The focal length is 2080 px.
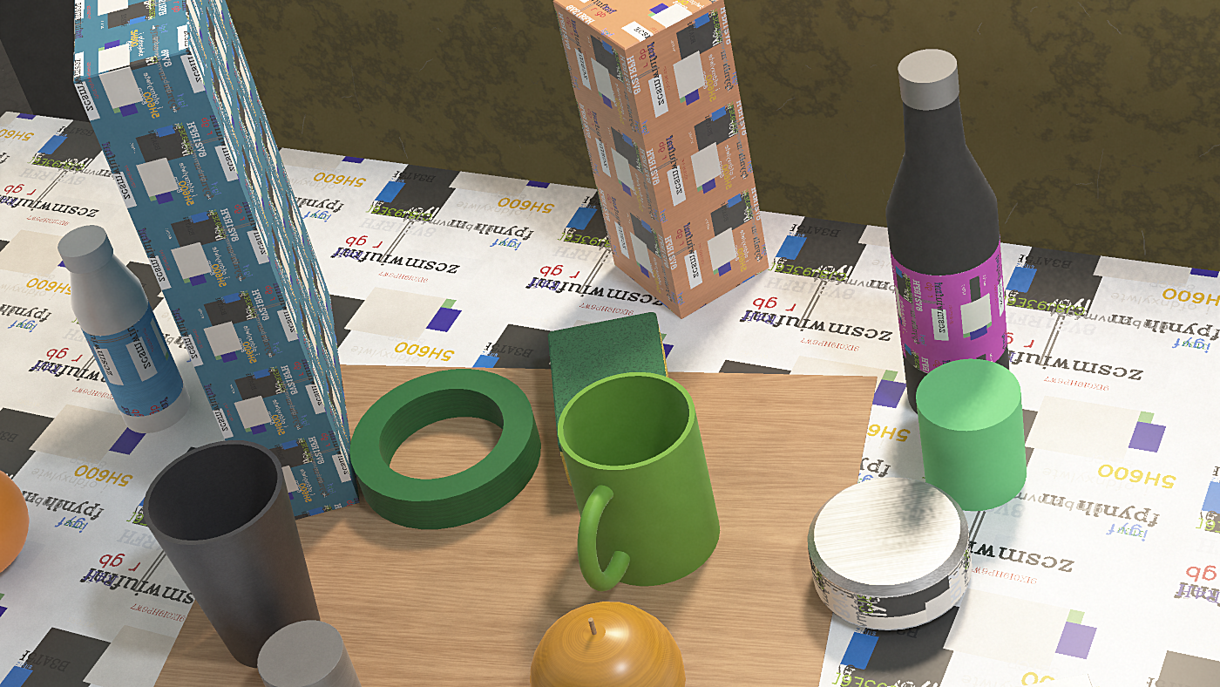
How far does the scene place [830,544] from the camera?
1.099m

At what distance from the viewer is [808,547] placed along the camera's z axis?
110.5 centimetres

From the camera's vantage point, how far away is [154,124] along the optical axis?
1.049 meters

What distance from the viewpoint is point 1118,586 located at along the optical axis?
1.090 meters

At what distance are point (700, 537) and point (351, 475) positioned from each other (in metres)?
0.224

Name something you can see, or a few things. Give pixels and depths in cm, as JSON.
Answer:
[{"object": "bottle", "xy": [943, 231], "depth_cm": 110.5}, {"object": "box", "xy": [220, 229], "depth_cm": 109.7}]

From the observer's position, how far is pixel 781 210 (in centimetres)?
158.8

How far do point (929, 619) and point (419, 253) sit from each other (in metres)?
0.485

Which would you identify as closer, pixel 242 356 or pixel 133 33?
pixel 133 33

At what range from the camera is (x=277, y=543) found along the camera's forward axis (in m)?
1.099

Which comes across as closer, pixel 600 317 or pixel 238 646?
pixel 238 646

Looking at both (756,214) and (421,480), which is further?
(756,214)

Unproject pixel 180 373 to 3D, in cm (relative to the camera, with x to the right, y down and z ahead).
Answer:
(-28.1, 2.0, 136.2)

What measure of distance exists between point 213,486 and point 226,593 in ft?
0.221

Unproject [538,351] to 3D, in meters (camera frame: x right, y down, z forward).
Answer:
(-0.045, 0.005, 1.314)

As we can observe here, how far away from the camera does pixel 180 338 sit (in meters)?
1.390

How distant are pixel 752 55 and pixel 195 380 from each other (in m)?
0.460

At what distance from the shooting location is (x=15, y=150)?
1601mm
